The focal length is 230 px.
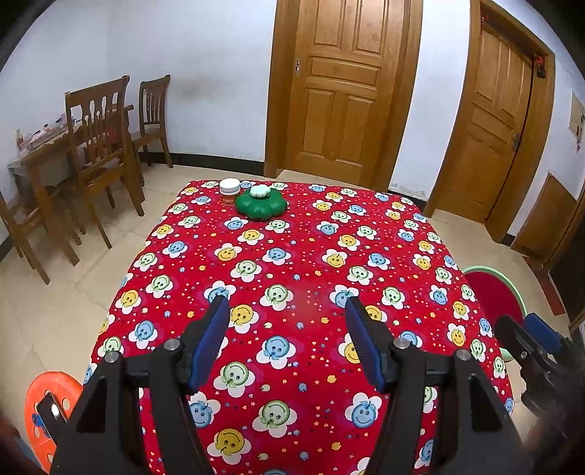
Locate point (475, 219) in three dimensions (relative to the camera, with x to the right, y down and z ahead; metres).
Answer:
(1.827, -0.226, 1.657)

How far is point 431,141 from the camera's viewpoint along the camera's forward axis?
4.032 ft

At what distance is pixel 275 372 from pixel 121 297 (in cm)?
22.7

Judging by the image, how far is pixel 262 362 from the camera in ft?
0.68

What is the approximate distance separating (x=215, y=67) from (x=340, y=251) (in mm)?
1760

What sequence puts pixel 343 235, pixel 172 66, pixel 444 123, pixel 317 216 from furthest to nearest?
pixel 172 66, pixel 444 123, pixel 317 216, pixel 343 235

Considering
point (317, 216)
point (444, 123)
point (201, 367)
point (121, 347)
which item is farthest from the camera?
point (444, 123)

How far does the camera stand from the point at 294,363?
0.21m

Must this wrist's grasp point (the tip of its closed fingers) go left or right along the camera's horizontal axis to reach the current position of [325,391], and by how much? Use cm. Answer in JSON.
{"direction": "right", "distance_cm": 3.6}

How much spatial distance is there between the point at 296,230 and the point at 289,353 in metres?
0.21

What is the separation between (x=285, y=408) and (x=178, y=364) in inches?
6.32

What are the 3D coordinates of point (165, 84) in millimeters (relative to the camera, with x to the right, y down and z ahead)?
(-1072, -1359, 1365)

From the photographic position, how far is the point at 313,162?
1.80 metres

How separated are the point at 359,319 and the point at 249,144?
1784 mm

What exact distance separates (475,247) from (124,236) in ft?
8.32

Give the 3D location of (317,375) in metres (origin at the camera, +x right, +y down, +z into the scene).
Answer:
(0.028, 0.136, 0.198)

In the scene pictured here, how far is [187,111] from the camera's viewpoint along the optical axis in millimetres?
1548

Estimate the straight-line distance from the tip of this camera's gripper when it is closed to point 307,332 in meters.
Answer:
0.13

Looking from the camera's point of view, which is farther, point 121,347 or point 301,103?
point 301,103

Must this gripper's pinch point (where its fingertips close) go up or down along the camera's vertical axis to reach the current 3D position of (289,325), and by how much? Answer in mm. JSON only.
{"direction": "down", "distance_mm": 60}

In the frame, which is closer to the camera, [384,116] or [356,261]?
[356,261]

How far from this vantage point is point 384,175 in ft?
4.95

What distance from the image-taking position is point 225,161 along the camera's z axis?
1793 mm

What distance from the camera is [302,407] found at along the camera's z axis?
0.17m

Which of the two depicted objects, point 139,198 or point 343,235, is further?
point 139,198

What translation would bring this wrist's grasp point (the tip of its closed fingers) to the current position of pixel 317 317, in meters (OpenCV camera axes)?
(0.033, 0.054, 0.123)

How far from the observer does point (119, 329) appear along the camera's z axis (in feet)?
0.67
